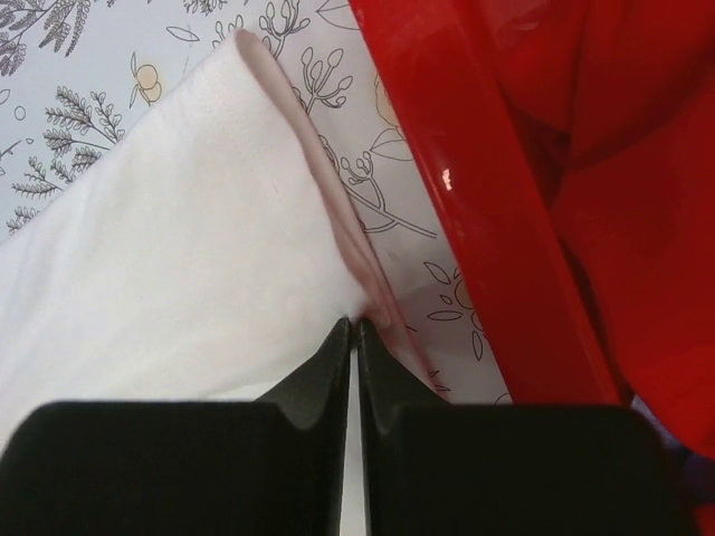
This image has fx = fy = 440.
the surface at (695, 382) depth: 9.7 centimeters
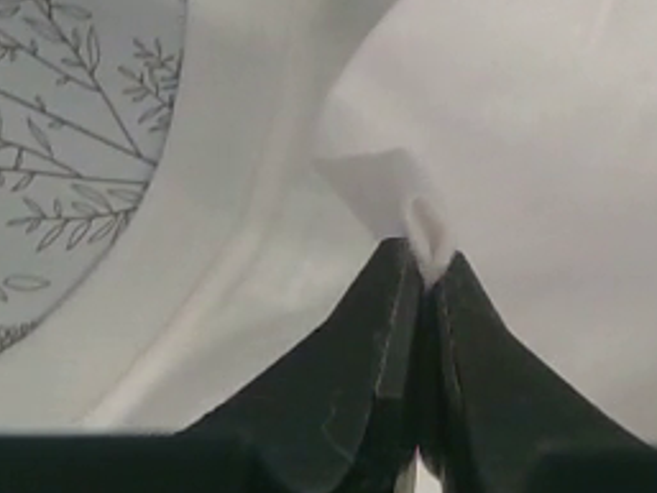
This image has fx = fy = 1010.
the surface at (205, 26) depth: 21.8 centimeters
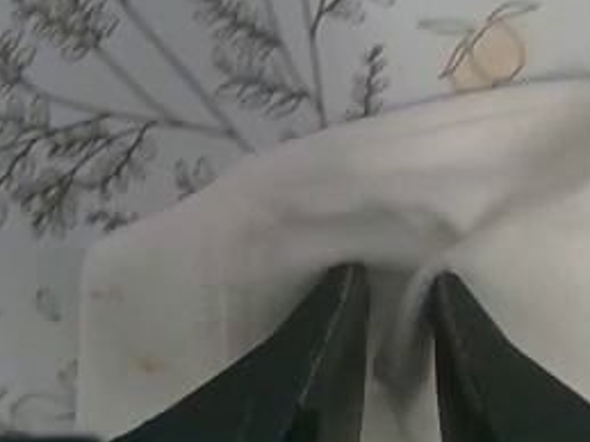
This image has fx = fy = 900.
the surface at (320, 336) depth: 11.0 centimeters
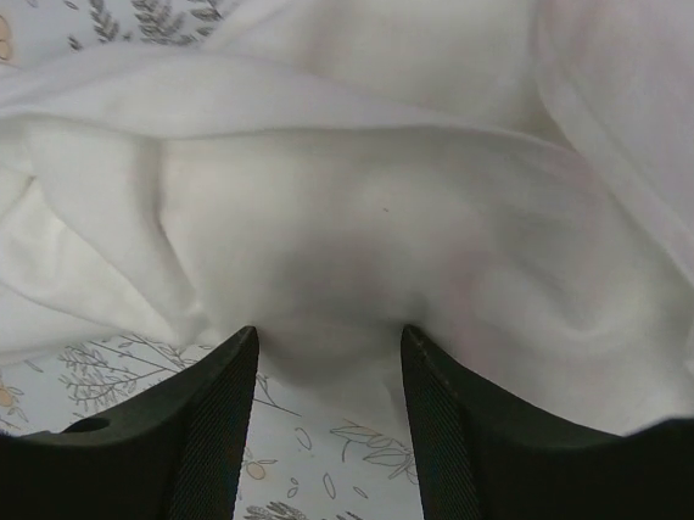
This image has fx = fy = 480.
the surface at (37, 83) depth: 13.0 centimeters
